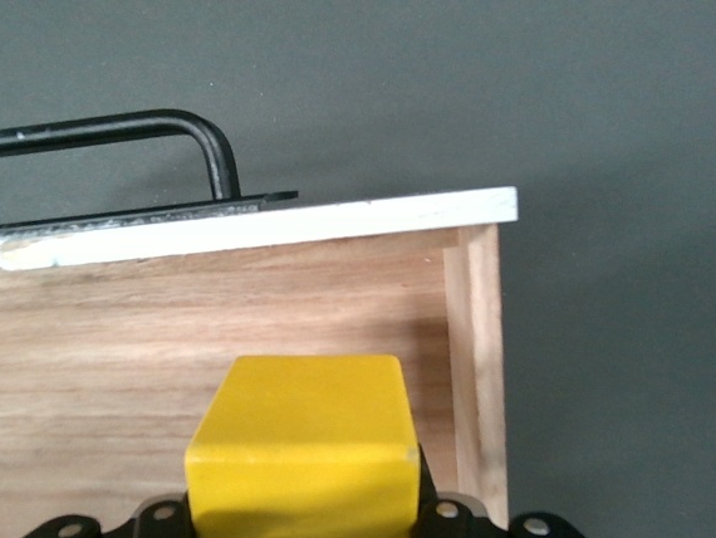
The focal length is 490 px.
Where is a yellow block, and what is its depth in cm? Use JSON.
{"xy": [304, 461], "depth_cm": 9.7}
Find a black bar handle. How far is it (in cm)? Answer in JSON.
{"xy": [158, 122], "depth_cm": 15.4}
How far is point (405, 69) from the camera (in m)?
0.277
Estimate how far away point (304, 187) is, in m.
0.295
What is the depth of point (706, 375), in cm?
32.5
